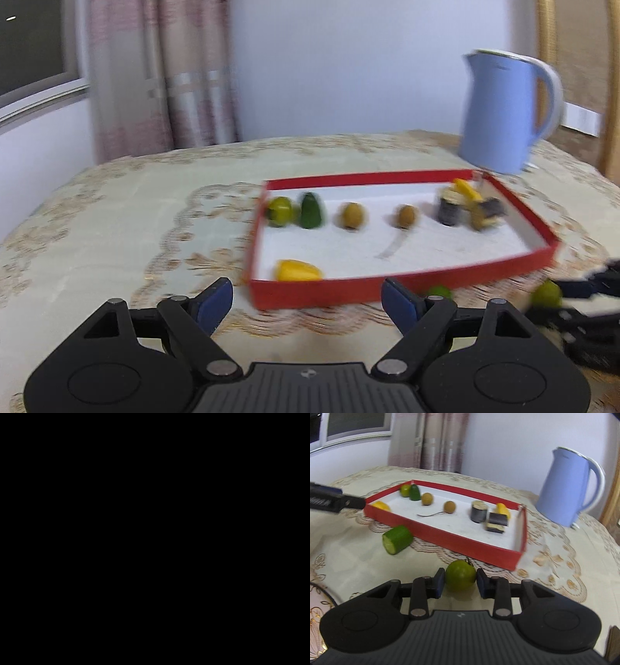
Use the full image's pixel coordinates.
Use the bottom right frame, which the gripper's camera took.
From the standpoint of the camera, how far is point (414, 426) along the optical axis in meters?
0.753

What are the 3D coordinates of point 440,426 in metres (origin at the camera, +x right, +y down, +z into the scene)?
(-0.150, -0.813, 0.834)

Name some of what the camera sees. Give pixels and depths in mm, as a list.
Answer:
- red tray (446, 540): 204 mm
- green round fruit (461, 575): 126 mm
- tablecloth (358, 560): 171 mm
- blue kettle (564, 488): 323 mm

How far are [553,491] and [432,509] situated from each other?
0.351m

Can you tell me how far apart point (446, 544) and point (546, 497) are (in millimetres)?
360

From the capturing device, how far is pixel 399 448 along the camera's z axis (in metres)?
0.818

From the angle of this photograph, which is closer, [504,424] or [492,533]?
[492,533]

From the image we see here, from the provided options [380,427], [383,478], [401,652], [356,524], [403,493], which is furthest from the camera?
[380,427]

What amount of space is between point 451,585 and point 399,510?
0.766 feet

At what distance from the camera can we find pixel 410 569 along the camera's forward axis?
0.178 metres

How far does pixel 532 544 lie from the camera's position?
10.04 inches

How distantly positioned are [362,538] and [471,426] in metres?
1.387

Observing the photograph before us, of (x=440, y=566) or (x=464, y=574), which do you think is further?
(x=440, y=566)

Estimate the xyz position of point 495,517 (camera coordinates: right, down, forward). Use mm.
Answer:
(63, -33, 252)

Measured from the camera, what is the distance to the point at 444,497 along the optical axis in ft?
1.234

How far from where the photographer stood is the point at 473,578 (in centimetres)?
12.9

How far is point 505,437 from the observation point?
96.6 centimetres

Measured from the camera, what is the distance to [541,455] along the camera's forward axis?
2.818ft
